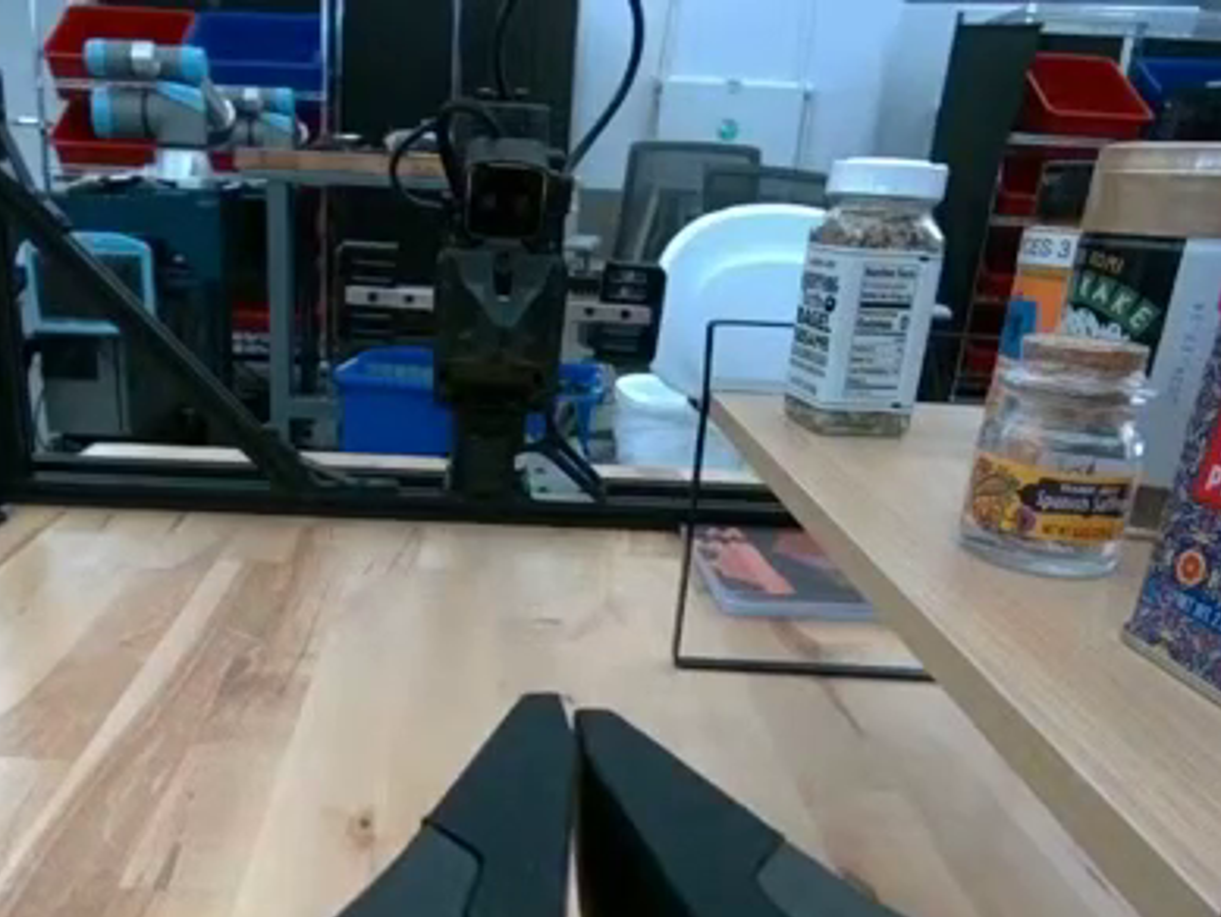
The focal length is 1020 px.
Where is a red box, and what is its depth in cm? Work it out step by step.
Pixel: (1081, 105)
Opposite edges: (1026, 90), (1145, 102)
Size in the image = sqrt((1145 - 1026)**2 + (102 - 90)**2) = 120 px
Physical size ~ 51.2 cm
Depth = focal length * physical size / size in the image = 1020 * 51.2 / 120 = 435.2 cm
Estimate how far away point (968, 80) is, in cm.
432.0
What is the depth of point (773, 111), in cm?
459.8
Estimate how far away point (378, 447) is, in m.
2.211
